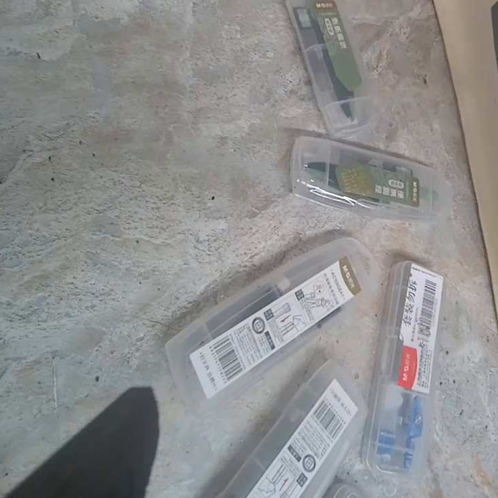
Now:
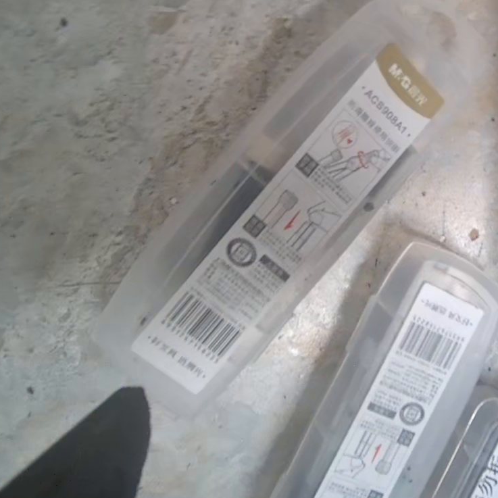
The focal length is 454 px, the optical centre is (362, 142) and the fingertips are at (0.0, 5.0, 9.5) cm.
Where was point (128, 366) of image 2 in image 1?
[177, 369]
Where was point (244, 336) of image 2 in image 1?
[242, 373]
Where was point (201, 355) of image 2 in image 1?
[219, 375]
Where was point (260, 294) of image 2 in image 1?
[258, 351]
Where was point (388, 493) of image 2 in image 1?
out of view
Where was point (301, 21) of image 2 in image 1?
[306, 237]
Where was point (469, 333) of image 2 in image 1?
[348, 420]
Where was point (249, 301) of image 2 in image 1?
[252, 353]
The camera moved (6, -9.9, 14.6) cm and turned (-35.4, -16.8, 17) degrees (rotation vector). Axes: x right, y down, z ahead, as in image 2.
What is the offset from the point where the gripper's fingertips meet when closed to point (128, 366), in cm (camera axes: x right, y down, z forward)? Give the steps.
Same point in image 1: (177, 369)
Lens distortion: small
Corrected for the turn = (177, 369) rotated by (35.4, 16.8, -17) degrees = (356, 88)
Shift in y = 88 − 366 = -278 px
Pixels from centre = 88 − 142 = -54 px
Depth = (focal length × move down − pixels from centre × move ahead) / shift = (454 × (-9.9) − (-54) × 14.6) / (-278) = (-4494.6 − (-788.4)) / (-278) = -3706.2 / (-278) = 13.3 cm
Right of the camera ≈ -6.8 cm
Down from the camera ≈ 6.1 cm
From the fingertips = (right, down, depth) − fingertips = (-6.8, 6.1, 13.3) − (0.0, 5.0, 9.5) = (-6.8, 1.1, 3.8) cm
If I closed now, would that point be between the fingertips? no
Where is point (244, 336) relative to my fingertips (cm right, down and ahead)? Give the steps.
Same point in image 1: (242, 373)
Lens distortion: small
Corrected for the turn = (242, 373) rotated by (35.4, 16.8, -17) degrees = (409, 78)
Shift in y = 78 − 336 = -258 px
Pixels from centre = 78 − 142 = -64 px
Depth = (focal length × move down − pixels from centre × move ahead) / shift = (454 × (-9.9) − (-64) × 14.6) / (-258) = (-4494.6 − (-934.4)) / (-258) = -3560.2 / (-258) = 13.8 cm
Right of the camera ≈ -3.6 cm
Down from the camera ≈ 5.5 cm
From the fingertips = (right, down, depth) − fingertips = (-3.6, 5.5, 13.8) − (0.0, 5.0, 9.5) = (-3.6, 0.5, 4.3) cm
If I closed now, would that point be between the fingertips? no
